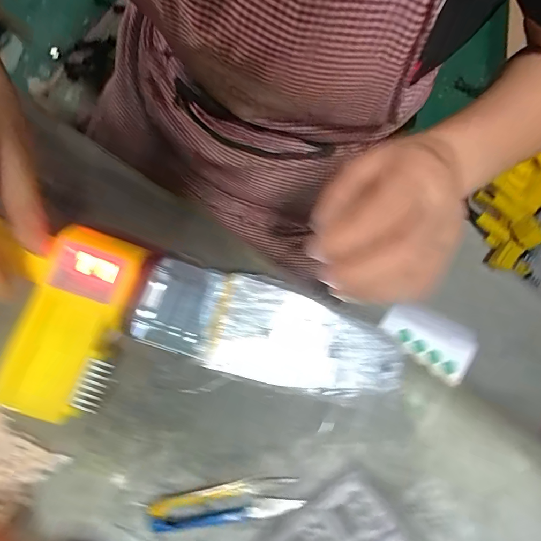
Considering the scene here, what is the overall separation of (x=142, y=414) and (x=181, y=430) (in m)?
0.030

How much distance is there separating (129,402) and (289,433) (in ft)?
0.372

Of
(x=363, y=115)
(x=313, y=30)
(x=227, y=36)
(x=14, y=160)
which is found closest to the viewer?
(x=14, y=160)

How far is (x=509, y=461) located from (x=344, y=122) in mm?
280

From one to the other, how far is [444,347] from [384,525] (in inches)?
5.19

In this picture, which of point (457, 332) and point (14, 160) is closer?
point (14, 160)

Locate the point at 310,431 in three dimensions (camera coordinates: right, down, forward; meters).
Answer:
(0.028, 0.112, 0.253)

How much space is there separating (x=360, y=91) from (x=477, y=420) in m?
0.245

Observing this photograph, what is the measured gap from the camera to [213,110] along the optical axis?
0.400 meters

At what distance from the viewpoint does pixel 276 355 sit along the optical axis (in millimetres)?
252

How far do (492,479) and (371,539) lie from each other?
10.5cm

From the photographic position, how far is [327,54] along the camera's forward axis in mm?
232

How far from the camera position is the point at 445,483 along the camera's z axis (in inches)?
9.79

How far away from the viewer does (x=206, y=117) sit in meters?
0.404

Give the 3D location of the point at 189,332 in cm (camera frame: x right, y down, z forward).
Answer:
(-5.4, 4.2, 24.7)

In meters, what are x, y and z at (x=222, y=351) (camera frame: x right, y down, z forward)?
(-0.032, 0.054, 0.247)

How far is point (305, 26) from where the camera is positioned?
0.218 m

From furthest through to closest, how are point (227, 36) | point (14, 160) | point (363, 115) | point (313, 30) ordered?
1. point (363, 115)
2. point (227, 36)
3. point (313, 30)
4. point (14, 160)

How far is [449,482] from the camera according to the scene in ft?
0.816

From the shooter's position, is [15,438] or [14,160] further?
[15,438]

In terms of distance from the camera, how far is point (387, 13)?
206 mm

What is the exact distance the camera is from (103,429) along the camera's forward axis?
255mm
